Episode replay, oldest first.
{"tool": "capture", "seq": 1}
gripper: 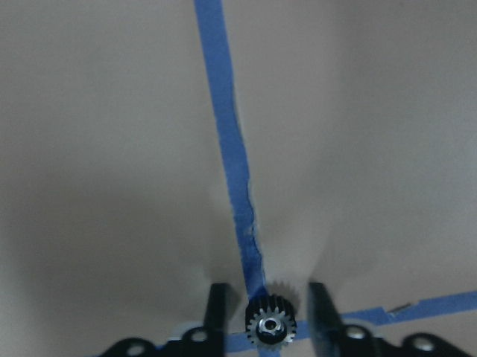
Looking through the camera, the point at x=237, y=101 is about 13.6 cm away.
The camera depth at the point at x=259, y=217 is 14.7 cm.
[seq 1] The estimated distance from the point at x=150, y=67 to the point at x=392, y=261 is 13.1 cm.
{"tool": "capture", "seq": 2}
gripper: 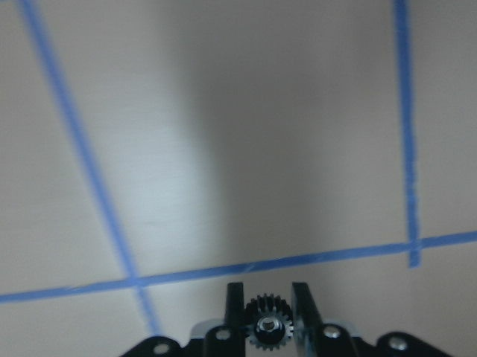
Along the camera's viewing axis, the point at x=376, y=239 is 28.7 cm out.
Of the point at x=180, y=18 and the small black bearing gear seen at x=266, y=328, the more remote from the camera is the point at x=180, y=18.
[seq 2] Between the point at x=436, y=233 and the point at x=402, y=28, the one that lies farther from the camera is the point at x=436, y=233.
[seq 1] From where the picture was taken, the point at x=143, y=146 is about 13.9 cm away.
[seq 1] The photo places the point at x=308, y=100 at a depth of 13.6 cm.
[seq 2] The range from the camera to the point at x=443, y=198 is 27.2 cm.
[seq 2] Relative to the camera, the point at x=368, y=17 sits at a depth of 23.1 cm.
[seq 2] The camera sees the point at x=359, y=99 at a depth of 24.9 cm.
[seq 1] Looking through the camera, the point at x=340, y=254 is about 15.2 cm away.
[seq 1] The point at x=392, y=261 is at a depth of 15.3 cm.
